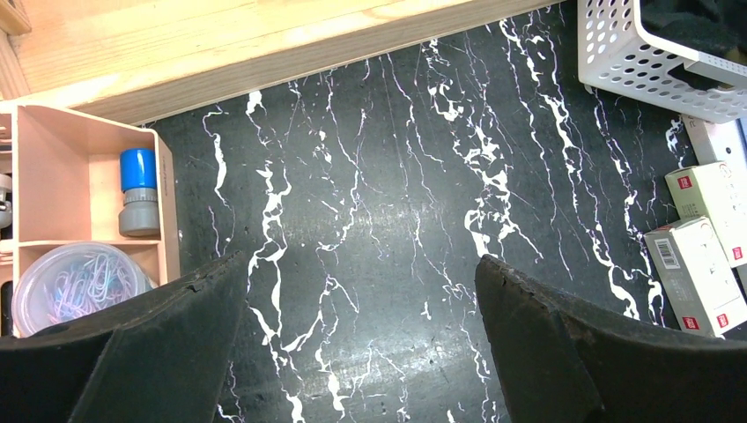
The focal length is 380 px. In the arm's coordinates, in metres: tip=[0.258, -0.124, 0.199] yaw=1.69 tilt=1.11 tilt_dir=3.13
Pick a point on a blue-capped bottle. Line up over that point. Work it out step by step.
Blue-capped bottle: at (138, 189)
Spot straight below the gripper: (311, 281)
Offset right in the picture ~ -0.131 m
Offset up in the picture ~ 0.063 m
Picture right, in the arm's axes = (cos(yaw), sin(yaw)) = (cos(1.69), sin(1.69)) = (-0.119, 0.993)
Picture up, in the arm's axes = (-sin(yaw), cos(yaw)) = (-0.993, -0.119)
Move = offset right * picture right + offset up * picture up = -0.131 * (-0.119, 0.993) + 0.063 * (-0.993, -0.119) = (-0.047, -0.138) m
Goal = tip + move = (0.258, -0.124) + (-0.047, -0.138) = (0.211, -0.262) m
Distance to move = sqrt((-0.047)**2 + (-0.138)**2) = 0.146 m
Lined up to begin with (within 0.02 m)? 0.146 >= 0.02, so no
